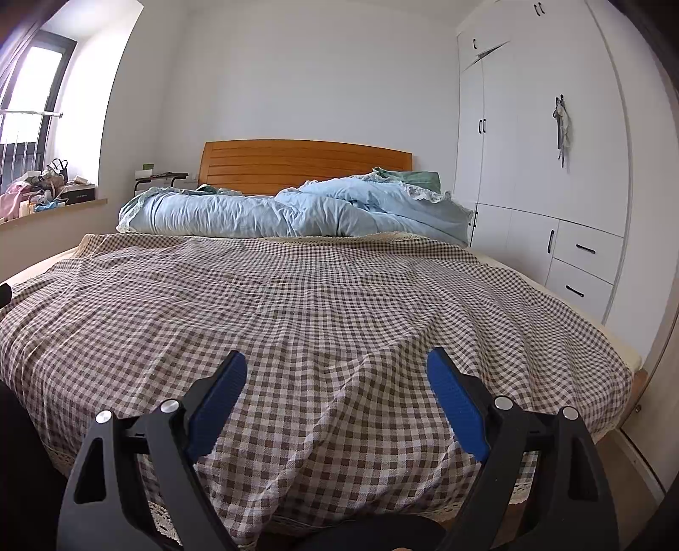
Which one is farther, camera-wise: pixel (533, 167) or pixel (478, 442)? pixel (533, 167)
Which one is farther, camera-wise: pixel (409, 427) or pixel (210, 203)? pixel (210, 203)
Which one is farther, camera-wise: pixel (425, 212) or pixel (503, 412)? pixel (425, 212)
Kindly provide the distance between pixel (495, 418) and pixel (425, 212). about 35.2 in
